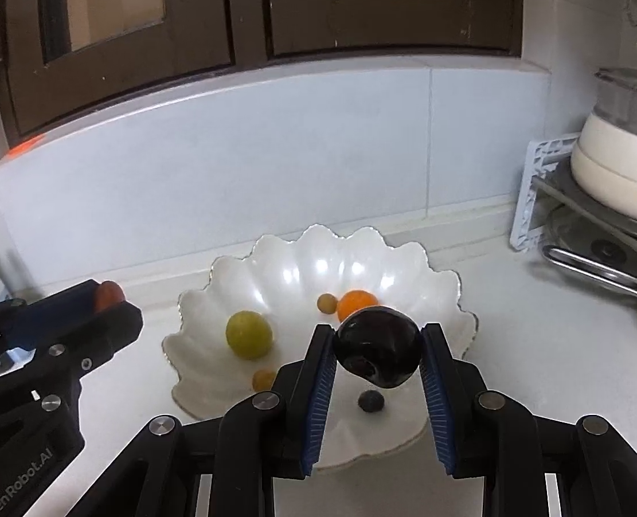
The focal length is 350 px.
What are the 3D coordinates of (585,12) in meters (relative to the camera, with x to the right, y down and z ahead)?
(0.347, -0.337, 0.287)

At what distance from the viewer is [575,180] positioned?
320mm

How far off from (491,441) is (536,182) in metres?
0.382

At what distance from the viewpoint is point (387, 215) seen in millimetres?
439

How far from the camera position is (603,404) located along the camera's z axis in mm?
236

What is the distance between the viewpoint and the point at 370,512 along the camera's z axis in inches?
8.66

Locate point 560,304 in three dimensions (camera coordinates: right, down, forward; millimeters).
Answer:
(284, 60, 349)

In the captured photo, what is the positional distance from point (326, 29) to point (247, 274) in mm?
298

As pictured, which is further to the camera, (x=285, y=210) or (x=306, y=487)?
(x=285, y=210)

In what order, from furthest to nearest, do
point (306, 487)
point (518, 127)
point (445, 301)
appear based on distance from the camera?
point (518, 127), point (445, 301), point (306, 487)

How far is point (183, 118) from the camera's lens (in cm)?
32.9

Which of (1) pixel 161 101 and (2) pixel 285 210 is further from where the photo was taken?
(2) pixel 285 210

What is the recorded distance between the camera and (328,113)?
35.2cm

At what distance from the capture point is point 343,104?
13.69 inches

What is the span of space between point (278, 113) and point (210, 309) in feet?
0.707

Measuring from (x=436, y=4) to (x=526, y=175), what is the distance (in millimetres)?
248

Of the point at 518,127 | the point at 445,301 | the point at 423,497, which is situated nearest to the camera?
the point at 423,497

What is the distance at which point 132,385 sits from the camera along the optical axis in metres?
0.342

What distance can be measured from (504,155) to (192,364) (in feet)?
1.468

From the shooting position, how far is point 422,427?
0.210m

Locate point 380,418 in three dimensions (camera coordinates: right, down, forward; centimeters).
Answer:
(4.8, 13.5, 27.4)

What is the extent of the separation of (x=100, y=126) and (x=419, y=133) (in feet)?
1.196
